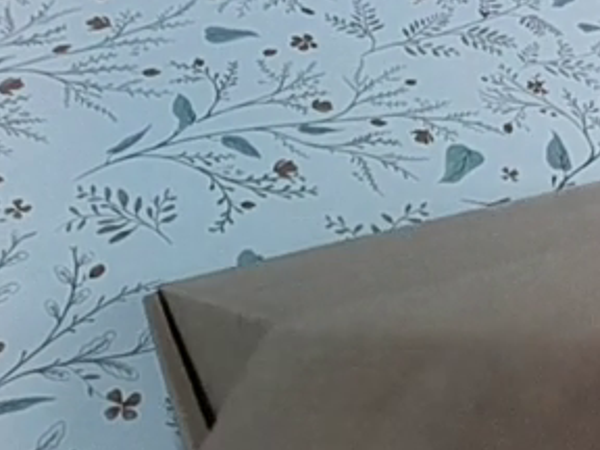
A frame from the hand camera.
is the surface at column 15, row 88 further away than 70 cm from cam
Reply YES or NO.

NO

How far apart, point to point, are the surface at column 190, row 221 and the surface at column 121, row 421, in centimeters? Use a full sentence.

In the real scene, the surface at column 190, row 221 and the surface at column 121, row 421 are separated by 10.0 cm, point to point.

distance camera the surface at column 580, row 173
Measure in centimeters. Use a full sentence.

The camera's distance to the surface at column 580, row 173 comes out to 36.1 cm.

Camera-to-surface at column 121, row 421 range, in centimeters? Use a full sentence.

The camera is separated from the surface at column 121, row 421 by 24.9 cm.

